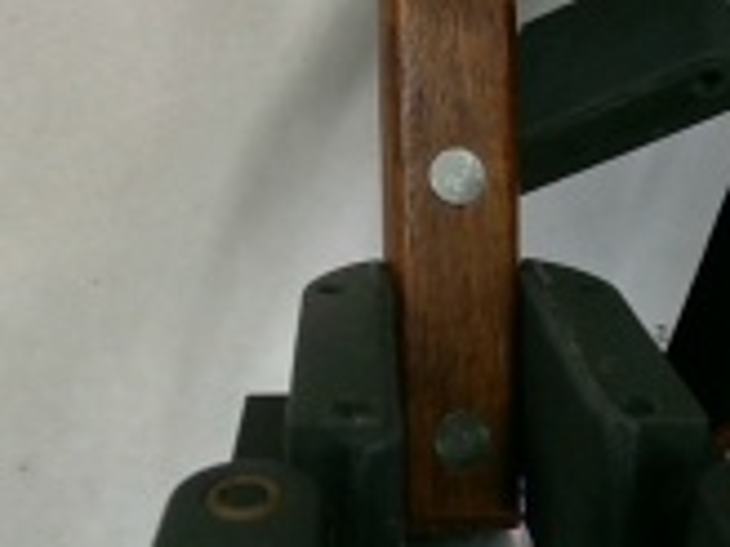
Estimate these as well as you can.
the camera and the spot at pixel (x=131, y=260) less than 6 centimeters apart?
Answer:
no
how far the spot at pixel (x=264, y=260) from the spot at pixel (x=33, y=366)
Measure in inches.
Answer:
1.5 inches
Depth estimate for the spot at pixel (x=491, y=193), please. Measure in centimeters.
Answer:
8.9 centimeters
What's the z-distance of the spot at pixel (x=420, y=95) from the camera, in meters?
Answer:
0.090 meters
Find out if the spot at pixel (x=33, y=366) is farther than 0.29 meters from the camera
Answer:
no
